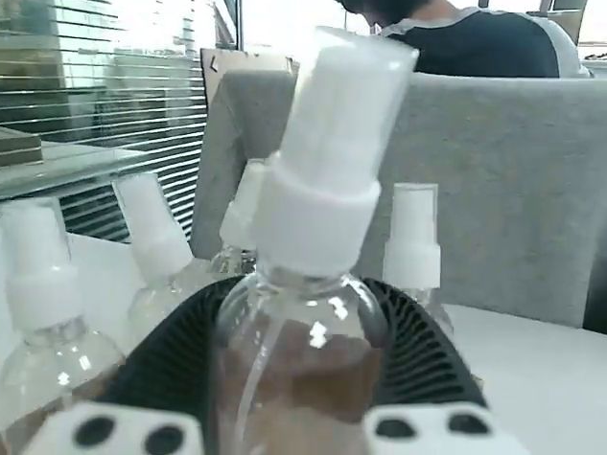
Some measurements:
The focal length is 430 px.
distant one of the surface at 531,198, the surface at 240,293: The surface at 531,198
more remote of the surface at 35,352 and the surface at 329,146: The surface at 35,352
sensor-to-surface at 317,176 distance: 8.8 centimetres
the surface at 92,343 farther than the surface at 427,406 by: 8.4 centimetres
